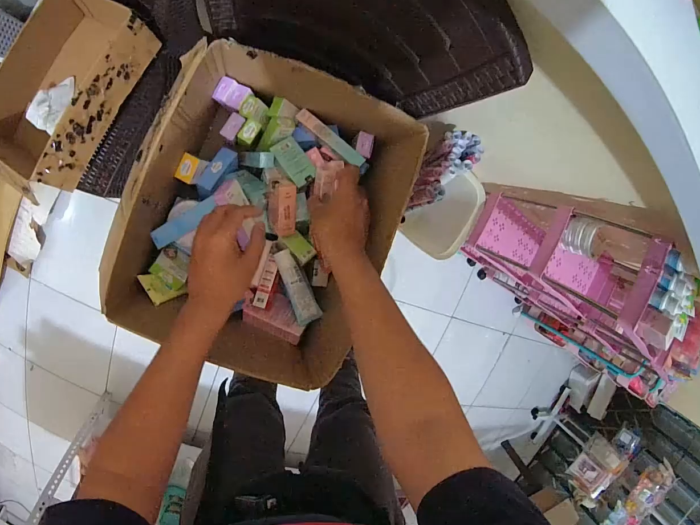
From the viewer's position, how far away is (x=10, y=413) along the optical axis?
2.906 feet

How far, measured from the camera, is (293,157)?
53.9 centimetres

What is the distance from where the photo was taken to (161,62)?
0.526 metres

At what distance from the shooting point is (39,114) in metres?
0.426

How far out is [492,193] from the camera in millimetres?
958

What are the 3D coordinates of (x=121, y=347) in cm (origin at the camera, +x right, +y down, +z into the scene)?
(-83.9, 35.0, 109.4)

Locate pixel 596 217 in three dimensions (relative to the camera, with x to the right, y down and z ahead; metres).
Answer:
(0.560, -0.078, 0.640)

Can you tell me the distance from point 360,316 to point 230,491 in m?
0.385

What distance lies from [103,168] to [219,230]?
38.6 cm

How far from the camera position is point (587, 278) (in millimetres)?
817

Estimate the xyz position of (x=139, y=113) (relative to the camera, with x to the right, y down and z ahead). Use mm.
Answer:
(-394, -281, 536)

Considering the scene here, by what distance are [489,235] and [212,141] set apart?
31.10 inches

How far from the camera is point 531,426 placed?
1884mm

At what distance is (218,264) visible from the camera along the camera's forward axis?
1.233 ft

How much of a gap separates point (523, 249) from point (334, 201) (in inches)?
31.87

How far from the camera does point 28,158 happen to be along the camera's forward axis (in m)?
0.446
